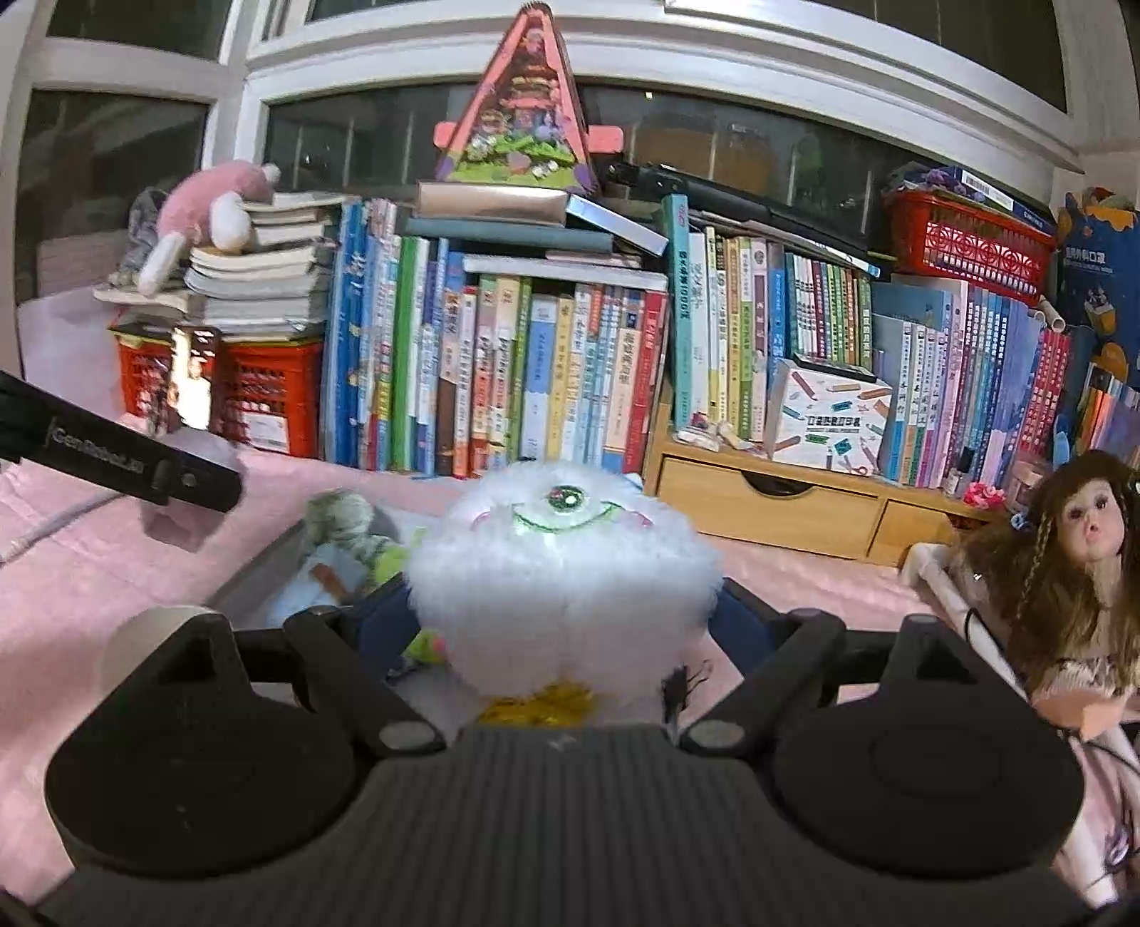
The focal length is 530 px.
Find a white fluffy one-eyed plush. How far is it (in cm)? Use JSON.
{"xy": [562, 578], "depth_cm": 11.8}
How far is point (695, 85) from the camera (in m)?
0.534
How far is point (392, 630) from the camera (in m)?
0.110
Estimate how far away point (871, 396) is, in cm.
45.9
